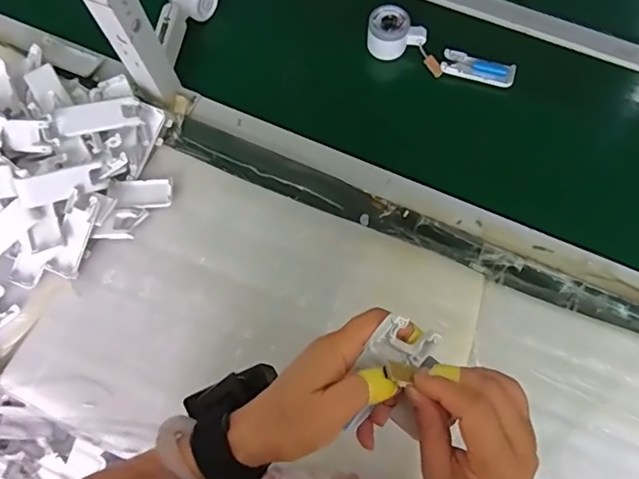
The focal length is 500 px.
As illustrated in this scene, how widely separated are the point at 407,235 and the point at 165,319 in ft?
1.069

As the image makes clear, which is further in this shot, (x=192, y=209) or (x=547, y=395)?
(x=192, y=209)

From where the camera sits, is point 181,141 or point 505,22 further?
point 505,22

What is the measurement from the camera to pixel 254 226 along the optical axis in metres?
0.659

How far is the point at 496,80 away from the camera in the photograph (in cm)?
71.4

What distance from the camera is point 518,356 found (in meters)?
0.589

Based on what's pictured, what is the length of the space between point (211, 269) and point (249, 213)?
8.9 centimetres

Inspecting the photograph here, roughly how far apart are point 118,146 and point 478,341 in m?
0.516

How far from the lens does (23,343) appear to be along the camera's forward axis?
2.017 feet

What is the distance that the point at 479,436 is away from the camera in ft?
0.931

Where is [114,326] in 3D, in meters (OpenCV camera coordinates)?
(-0.256, 0.109, 0.628)

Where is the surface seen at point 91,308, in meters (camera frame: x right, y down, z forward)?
(-0.285, 0.086, 0.631)

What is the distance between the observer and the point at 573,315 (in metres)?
0.599

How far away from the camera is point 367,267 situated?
0.625 meters

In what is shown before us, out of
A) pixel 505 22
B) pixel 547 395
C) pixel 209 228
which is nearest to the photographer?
pixel 547 395

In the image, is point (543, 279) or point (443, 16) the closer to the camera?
point (543, 279)

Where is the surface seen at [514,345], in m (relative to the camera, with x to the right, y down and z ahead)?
(0.234, 0.128, 0.591)

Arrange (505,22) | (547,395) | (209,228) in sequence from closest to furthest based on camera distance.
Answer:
1. (547,395)
2. (209,228)
3. (505,22)

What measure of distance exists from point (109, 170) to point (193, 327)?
229 mm

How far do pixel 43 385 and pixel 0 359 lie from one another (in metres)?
0.062

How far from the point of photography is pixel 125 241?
64.5 cm

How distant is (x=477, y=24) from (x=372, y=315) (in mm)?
647

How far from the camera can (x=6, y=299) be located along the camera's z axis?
2.022ft
